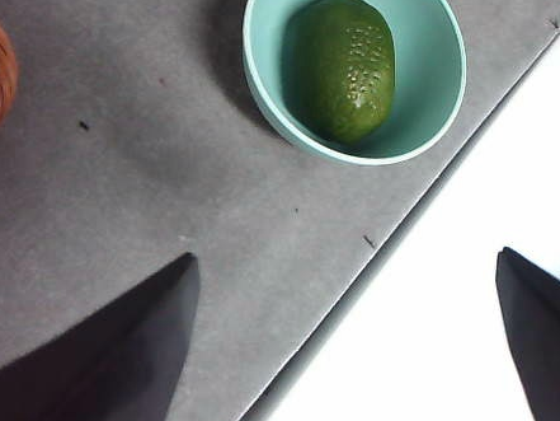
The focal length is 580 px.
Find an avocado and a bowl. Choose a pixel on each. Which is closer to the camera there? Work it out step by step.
Avocado: at (343, 65), depth ≈ 28.3 cm
Bowl: at (427, 24), depth ≈ 32.4 cm
Comparison: 28.3 < 32.4
Answer: avocado
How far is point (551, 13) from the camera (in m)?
0.42
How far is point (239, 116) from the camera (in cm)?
30.9
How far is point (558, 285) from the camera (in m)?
0.10
